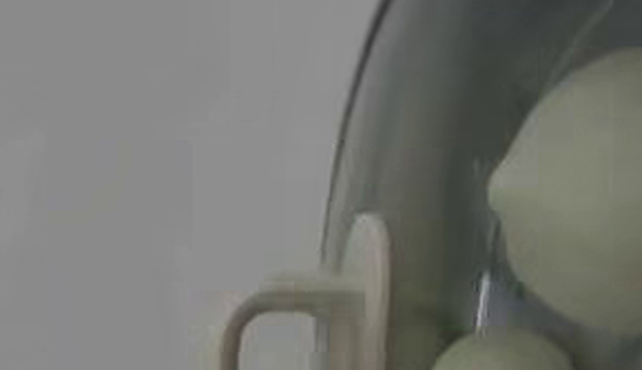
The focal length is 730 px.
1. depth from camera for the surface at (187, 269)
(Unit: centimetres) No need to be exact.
52 cm
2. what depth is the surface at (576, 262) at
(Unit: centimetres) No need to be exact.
21 cm
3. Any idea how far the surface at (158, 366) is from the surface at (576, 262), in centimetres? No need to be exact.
37 cm
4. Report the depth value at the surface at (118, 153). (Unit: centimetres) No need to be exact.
51 cm
